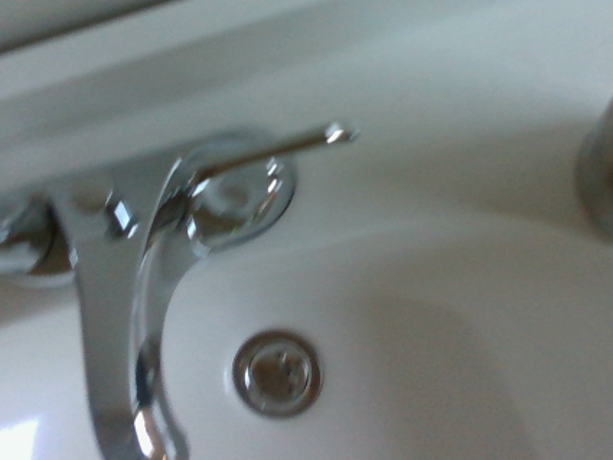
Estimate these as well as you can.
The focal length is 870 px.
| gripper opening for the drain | 4.1 cm |
